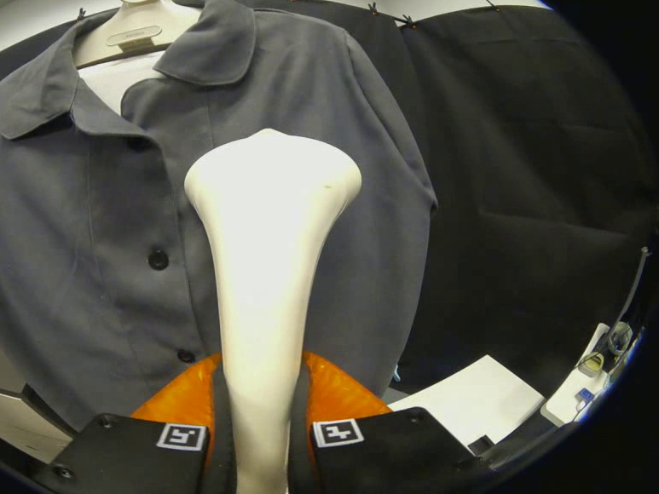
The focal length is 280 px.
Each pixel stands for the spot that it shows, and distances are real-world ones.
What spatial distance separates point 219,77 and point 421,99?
1.094 m

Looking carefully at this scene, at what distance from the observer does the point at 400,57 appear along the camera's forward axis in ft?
2.927

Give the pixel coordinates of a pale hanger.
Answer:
(138, 25)

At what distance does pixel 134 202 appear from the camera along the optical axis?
15.2 centimetres

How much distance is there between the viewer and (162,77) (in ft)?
0.457

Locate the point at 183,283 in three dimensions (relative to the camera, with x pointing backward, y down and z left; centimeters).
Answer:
(-17.3, 3.0, 10.0)

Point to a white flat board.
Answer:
(474,407)

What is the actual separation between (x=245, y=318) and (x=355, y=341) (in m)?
0.158

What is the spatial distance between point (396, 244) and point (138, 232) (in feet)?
0.634

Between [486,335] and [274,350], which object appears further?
[486,335]

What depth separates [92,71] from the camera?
0.116m

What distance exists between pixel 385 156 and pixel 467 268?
39.42 inches

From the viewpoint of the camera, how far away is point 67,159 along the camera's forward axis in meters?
0.122

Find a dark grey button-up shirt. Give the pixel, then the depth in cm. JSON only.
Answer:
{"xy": [75, 202], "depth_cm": 13.3}

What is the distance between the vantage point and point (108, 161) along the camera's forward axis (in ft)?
0.446

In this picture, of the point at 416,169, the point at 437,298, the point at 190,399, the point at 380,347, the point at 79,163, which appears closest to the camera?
the point at 190,399

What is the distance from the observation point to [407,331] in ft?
0.790

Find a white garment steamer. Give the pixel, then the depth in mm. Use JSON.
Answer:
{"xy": [267, 262], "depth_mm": 115}

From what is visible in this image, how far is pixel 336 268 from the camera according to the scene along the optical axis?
0.224 meters

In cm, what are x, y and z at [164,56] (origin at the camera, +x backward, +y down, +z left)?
(-13.1, -16.4, 10.9)

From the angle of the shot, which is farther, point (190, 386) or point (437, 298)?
point (437, 298)
